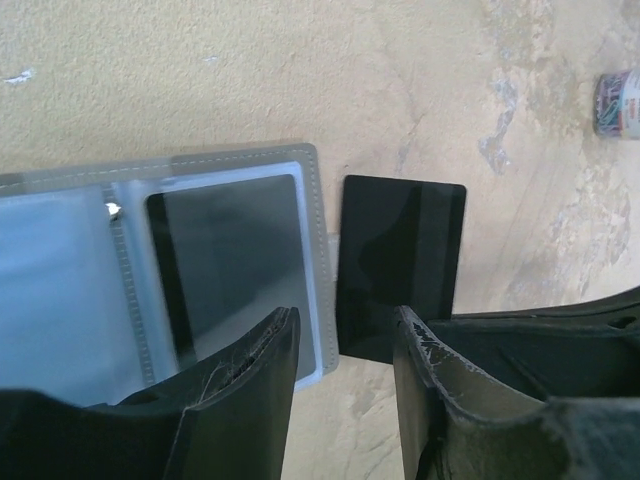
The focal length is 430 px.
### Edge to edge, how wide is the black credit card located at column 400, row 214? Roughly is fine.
0.05 metres

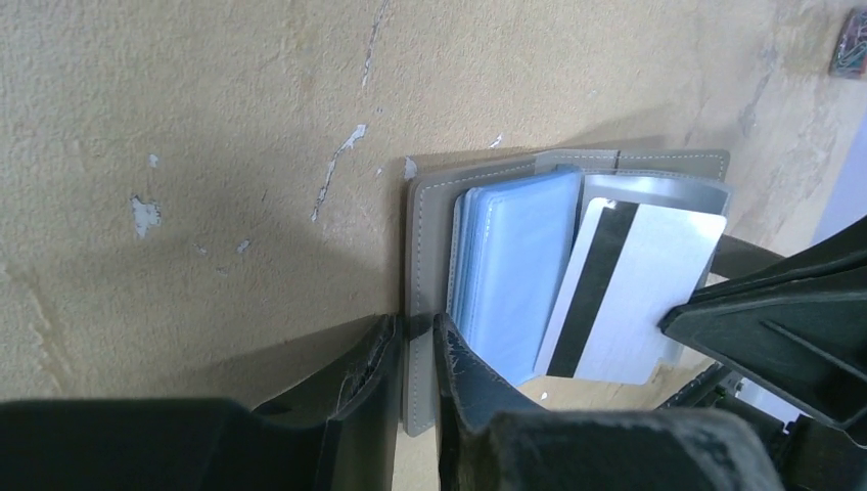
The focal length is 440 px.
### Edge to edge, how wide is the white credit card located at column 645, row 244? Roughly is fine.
0.05 metres

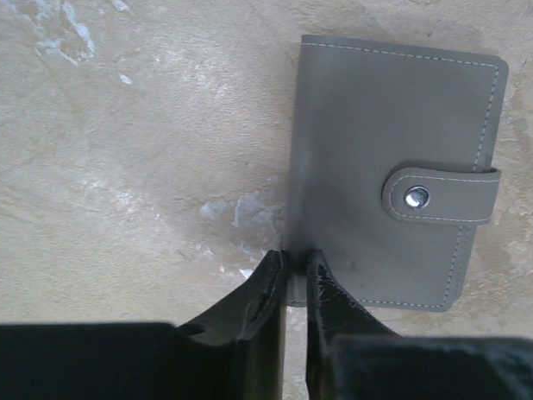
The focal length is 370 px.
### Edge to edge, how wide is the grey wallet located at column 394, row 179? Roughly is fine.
0.08 metres

